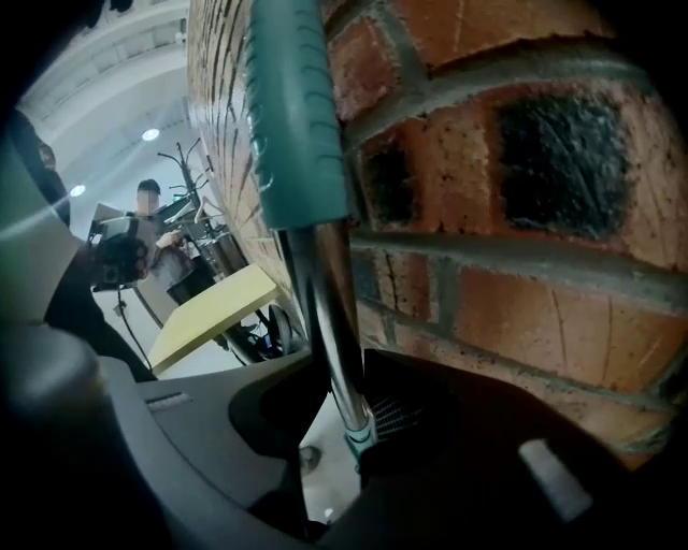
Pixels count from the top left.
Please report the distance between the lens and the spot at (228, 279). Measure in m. Close to 0.847 m.
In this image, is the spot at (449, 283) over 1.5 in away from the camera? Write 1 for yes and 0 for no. 1
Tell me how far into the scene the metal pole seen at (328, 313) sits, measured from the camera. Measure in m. Approximately 0.075 m.
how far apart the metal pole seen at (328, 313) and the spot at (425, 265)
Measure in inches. Straight line: 2.1 in.
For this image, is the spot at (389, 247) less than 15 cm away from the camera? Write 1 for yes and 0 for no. 1
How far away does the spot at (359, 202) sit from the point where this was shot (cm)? I'd estimate 8.8 cm.
